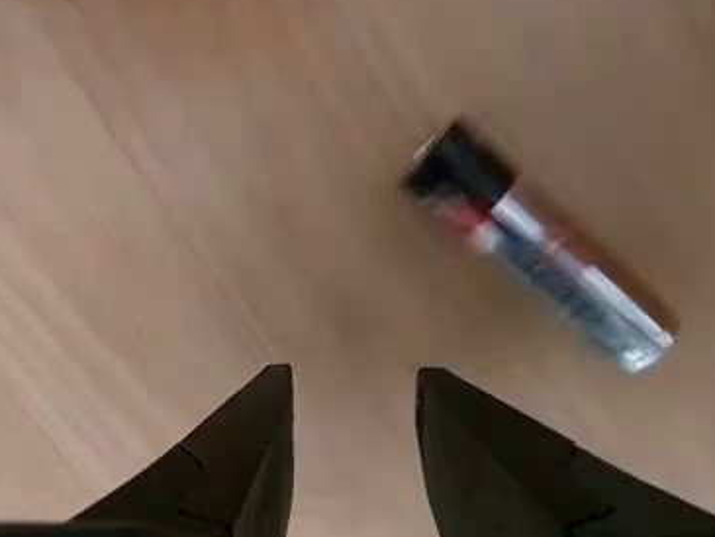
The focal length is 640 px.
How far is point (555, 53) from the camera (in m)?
0.102
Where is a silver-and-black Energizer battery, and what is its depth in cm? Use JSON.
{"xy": [463, 181], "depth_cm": 10.3}
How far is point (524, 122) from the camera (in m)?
0.105
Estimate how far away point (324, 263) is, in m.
0.113
